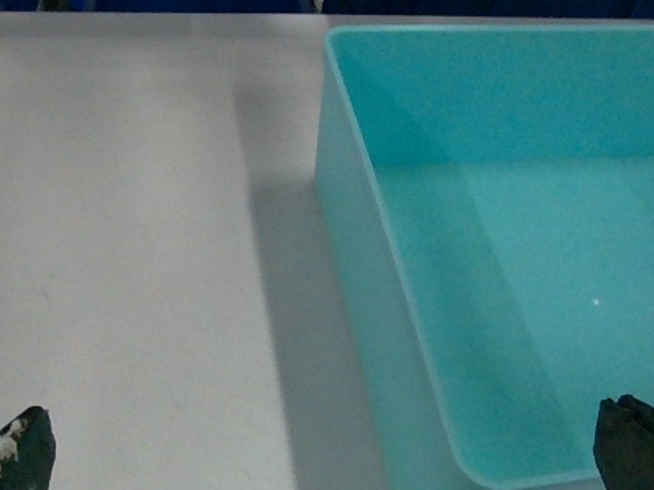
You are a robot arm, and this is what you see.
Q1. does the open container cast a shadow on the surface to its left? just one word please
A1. yes

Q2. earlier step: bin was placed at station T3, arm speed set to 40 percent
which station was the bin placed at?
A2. it was placed at station T3.

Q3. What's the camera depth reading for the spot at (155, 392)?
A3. 313 mm

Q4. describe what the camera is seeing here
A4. an open turquoise container sits on the right side of a pale, mostly bare surface, with a shadow along its left side. there's a tiny white speck inside it, and dark gripper tips poke in at the two bottom corners. a strip of dark blue shows along the top edge.

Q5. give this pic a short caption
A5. turquoise bin on a pale tabletop

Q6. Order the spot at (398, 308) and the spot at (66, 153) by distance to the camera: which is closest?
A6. the spot at (398, 308)

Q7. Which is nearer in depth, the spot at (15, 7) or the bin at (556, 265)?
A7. the bin at (556, 265)

